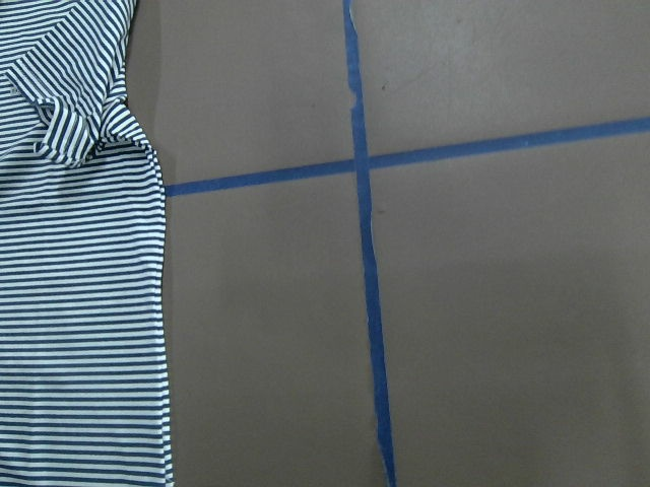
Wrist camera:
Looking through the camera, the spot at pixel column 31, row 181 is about 403 millimeters away.
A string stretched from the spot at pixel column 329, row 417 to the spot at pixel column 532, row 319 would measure 147 millimeters.
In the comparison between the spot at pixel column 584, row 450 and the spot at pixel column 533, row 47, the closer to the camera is the spot at pixel column 584, row 450.
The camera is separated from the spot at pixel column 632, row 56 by 317 millimeters.
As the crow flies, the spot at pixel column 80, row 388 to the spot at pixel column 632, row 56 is 461 millimeters.
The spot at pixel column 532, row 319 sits 299 millimeters from the camera.
